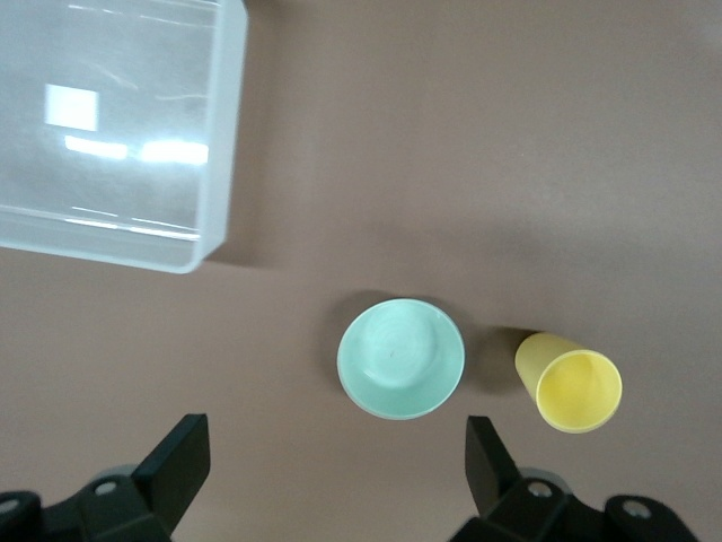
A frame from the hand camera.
The true width of the bowl near column 401, row 357 is 124 millimeters.
The distance from the cup near column 570, row 387 to the box near column 125, row 169 is 474 millimeters.
